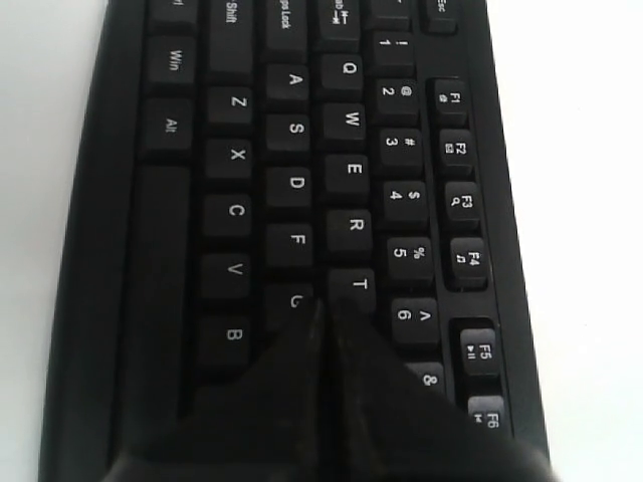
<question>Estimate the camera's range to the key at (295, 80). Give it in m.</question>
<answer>0.167m from the camera.</answer>
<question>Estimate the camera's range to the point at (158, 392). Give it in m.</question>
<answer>0.138m from the camera.</answer>
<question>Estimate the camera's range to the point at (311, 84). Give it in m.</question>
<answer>0.170m from the camera.</answer>
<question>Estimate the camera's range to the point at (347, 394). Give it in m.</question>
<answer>0.075m from the camera.</answer>
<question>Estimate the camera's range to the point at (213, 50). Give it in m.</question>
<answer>0.167m from the camera.</answer>
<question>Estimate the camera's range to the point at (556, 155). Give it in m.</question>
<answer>0.196m from the camera.</answer>
